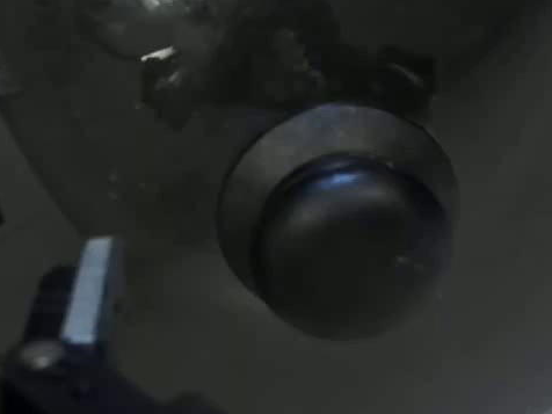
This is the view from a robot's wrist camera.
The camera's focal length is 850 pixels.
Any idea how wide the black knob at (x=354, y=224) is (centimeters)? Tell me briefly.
Width-wise, the black knob at (x=354, y=224) comes in at 4.4 cm.
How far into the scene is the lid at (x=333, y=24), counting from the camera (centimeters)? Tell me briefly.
The camera is separated from the lid at (x=333, y=24) by 20.1 cm.
